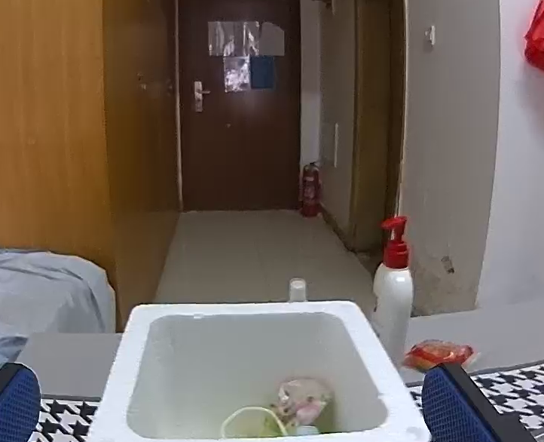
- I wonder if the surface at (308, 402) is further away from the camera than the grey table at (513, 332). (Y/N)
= N
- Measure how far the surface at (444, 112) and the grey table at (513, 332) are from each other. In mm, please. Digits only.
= 1352
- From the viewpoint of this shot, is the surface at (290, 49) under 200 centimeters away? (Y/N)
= N
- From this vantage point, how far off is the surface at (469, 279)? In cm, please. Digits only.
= 162.3
